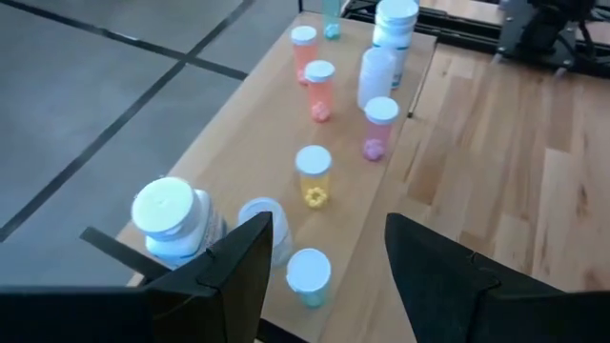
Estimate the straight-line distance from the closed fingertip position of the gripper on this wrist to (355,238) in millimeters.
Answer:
156

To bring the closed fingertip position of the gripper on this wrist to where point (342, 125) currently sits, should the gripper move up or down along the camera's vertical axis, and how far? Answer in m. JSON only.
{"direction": "up", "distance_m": 0.071}

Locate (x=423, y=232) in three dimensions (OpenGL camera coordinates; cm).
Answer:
(3.3, -1.6, -8.8)

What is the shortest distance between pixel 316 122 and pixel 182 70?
191.4 cm

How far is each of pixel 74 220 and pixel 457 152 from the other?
5.330ft

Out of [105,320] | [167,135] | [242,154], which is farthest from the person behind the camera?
[167,135]

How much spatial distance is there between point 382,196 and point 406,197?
34mm

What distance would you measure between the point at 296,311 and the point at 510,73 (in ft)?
1.916

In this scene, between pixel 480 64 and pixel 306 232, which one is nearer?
pixel 306 232

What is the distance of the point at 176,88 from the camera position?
1874 millimetres

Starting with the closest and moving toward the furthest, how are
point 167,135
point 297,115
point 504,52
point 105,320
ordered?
point 105,320, point 297,115, point 504,52, point 167,135

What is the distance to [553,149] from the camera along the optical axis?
0.469m

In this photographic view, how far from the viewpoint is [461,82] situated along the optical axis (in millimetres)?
560

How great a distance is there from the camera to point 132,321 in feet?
0.114

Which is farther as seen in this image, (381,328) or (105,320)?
(381,328)

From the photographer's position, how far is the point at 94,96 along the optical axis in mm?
1868

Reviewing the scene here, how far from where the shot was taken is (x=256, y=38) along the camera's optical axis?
211.3 centimetres

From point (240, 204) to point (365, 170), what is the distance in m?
0.121

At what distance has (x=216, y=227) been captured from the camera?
23.6cm

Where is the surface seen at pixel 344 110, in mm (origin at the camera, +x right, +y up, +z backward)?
(41, 71, -339)

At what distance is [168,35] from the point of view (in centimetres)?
218.8

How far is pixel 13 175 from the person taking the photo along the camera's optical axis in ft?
5.153

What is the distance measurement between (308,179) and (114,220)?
147.6 centimetres

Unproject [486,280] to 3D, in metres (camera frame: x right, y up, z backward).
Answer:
(0.036, -0.021, -0.062)

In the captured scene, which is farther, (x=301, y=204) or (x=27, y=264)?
(x=27, y=264)

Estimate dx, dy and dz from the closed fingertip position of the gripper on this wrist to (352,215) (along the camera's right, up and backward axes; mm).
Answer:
(29, -17, -160)

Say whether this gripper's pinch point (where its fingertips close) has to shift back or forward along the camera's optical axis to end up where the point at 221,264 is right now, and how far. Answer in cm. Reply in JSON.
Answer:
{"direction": "back", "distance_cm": 4.3}
